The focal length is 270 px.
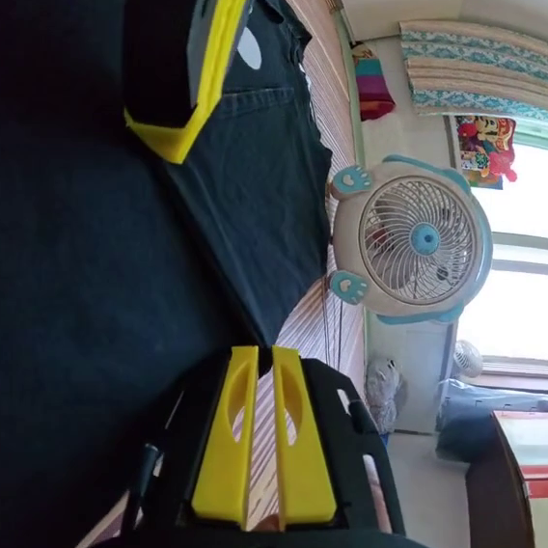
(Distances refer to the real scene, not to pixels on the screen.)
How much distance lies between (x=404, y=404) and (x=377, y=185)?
7.429 ft

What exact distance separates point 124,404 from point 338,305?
2.412 ft

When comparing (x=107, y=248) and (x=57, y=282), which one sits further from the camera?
(x=107, y=248)

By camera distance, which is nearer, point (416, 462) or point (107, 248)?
point (107, 248)

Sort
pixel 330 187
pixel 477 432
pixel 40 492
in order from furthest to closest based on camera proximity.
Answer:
pixel 477 432, pixel 330 187, pixel 40 492

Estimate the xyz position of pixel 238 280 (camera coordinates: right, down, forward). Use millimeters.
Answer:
(-34, 5, 263)

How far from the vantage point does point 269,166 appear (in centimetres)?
34.3

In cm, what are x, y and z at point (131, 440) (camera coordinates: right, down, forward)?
(-9.7, 10.5, 14.1)

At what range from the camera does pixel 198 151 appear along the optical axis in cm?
21.9

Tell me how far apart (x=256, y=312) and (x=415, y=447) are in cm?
274.8

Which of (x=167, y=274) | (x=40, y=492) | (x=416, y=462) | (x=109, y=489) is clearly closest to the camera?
(x=40, y=492)

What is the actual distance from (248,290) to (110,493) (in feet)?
0.70

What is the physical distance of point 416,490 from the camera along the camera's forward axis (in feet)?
5.06

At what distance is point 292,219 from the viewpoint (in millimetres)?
405

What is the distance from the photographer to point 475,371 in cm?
196.4

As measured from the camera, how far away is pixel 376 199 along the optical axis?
667 mm

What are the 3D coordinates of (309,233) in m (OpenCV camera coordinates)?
(0.058, -0.068, 0.459)

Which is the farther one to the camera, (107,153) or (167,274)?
(167,274)

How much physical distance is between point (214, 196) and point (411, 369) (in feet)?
8.07

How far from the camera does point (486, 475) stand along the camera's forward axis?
1.16 metres

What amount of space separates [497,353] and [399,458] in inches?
59.78

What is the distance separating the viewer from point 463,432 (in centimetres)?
154.7

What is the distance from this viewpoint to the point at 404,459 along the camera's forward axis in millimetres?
1927
